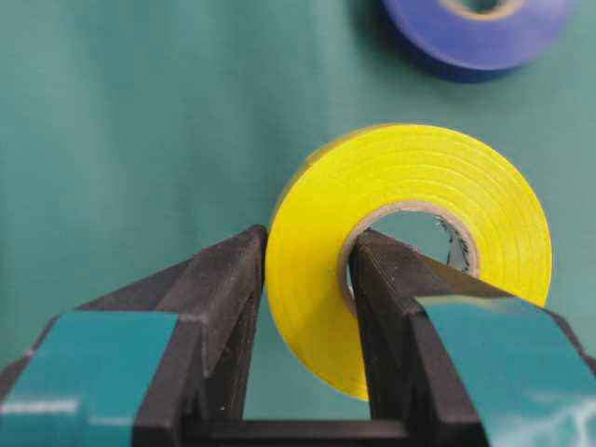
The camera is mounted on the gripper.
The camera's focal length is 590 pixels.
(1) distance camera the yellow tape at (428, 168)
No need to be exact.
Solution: From the viewpoint of this photo, the yellow tape at (428, 168) is 130 millimeters away.
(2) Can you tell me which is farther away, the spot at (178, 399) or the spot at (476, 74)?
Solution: Between the spot at (178, 399) and the spot at (476, 74), the object deeper in the scene is the spot at (476, 74).
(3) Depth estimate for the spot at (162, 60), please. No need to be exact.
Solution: The distance between the camera and the spot at (162, 60) comes out to 235 millimeters.
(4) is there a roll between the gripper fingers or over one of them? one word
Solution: Yes
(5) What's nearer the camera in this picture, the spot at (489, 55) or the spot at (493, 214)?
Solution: Between the spot at (489, 55) and the spot at (493, 214), the lens is nearest to the spot at (493, 214).
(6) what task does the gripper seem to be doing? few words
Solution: Grasping a yellow tape roll
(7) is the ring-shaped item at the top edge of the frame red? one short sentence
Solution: No, it's blue.
